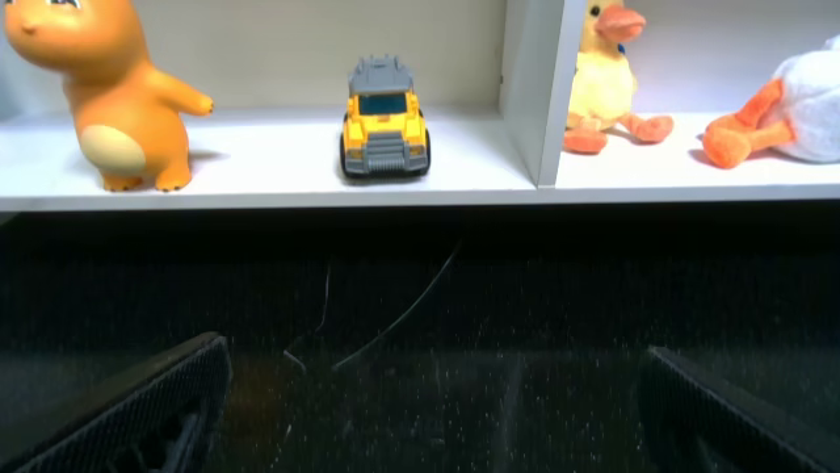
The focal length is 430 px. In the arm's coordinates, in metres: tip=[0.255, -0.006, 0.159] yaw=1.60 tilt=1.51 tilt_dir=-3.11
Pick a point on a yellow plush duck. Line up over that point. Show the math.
Yellow plush duck: at (610, 72)
Where the gripper would land: below the picture
Offset right in the picture ~ 0.141 m
Offset up in the picture ~ 0.296 m
Picture right, in the arm's axes = (cos(yaw), sin(yaw)) = (cos(1.60), sin(1.60)) = (-0.029, 1.000)
Picture up, in the arm's axes = (-sin(yaw), cos(yaw)) = (-1.000, -0.029)
Move = offset right * picture right + offset up * picture up = 0.141 * (-0.029, 1.000) + 0.296 * (-1.000, -0.029) = (-0.300, 0.132) m
New position = tip + move = (0.255, -0.006) + (-0.300, 0.132) = (-0.045, 0.126) m
Length of the move = sqrt((-0.300)**2 + 0.132**2) = 0.328 m
Already lined up (within 0.02 m)? 0.328 >= 0.02, so no
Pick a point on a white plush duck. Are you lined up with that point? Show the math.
White plush duck: at (788, 112)
Where the gripper would land: below the picture
Offset right in the picture ~ 0.251 m
Offset up in the picture ~ 0.252 m
Picture right, in the arm's axes = (cos(yaw), sin(yaw)) = (cos(1.60), sin(1.60)) = (-0.029, 1.000)
Picture up, in the arm's axes = (-sin(yaw), cos(yaw)) = (-1.000, -0.029)
Move = offset right * picture right + offset up * picture up = 0.251 * (-0.029, 1.000) + 0.252 * (-1.000, -0.029) = (-0.259, 0.244) m
New position = tip + move = (0.255, -0.006) + (-0.259, 0.244) = (-0.004, 0.238) m
Length of the move = sqrt((-0.259)**2 + 0.244**2) = 0.356 m
Lined up (within 0.02 m)? 0.356 >= 0.02, so no
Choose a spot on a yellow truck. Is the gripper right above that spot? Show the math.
Yellow truck: at (385, 118)
Where the gripper would land: below the picture
Offset right in the picture ~ -0.031 m
Offset up in the picture ~ 0.219 m
Picture right, in the arm's axes = (cos(yaw), sin(yaw)) = (cos(1.60), sin(1.60)) = (-0.029, 1.000)
Picture up, in the arm's axes = (-sin(yaw), cos(yaw)) = (-1.000, -0.029)
Move = offset right * picture right + offset up * picture up = -0.031 * (-0.029, 1.000) + 0.219 * (-1.000, -0.029) = (-0.218, -0.037) m
New position = tip + move = (0.255, -0.006) + (-0.218, -0.037) = (0.037, -0.043) m
Length of the move = sqrt((-0.218)**2 + (-0.037)**2) = 0.221 m
Lined up (within 0.02 m)? 0.221 >= 0.02, so no
